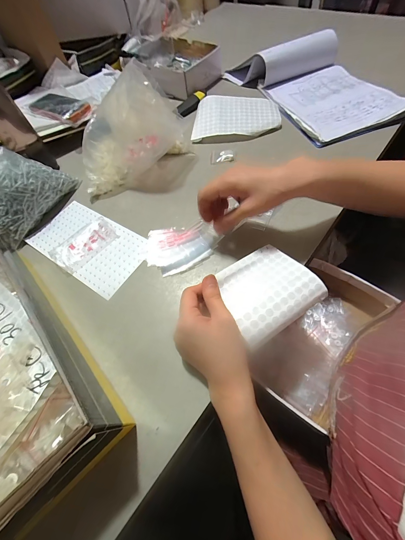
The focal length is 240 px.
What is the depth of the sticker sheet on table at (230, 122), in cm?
55.7
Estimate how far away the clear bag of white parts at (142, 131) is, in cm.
47.5
